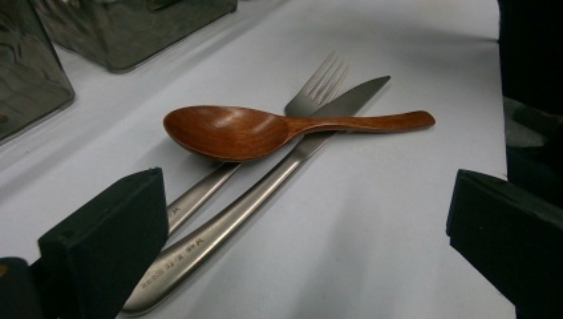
depth to the wooden spoon located at x=252, y=130:
0.156 m
farther from viewpoint the surface at x=205, y=17 vs the surface at x=452, y=16:
the surface at x=452, y=16
depth at the steel fork located at x=319, y=85:
0.223 m
